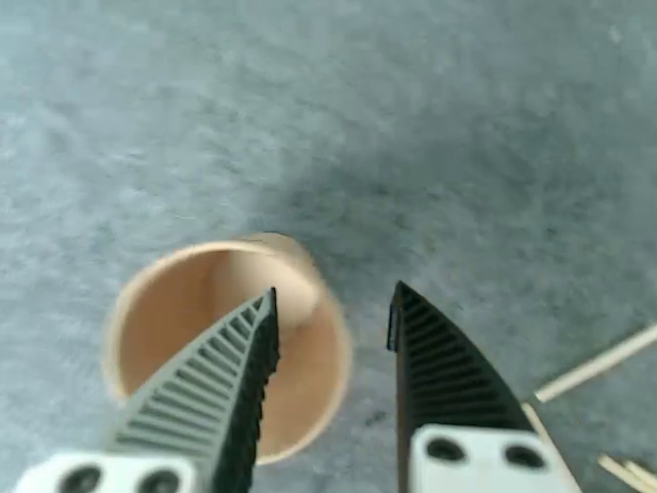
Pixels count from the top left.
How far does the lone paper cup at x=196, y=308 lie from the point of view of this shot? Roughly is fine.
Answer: 0.20 metres
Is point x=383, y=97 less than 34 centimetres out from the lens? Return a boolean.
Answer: True
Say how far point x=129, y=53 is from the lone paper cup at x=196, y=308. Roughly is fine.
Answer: 0.12 metres
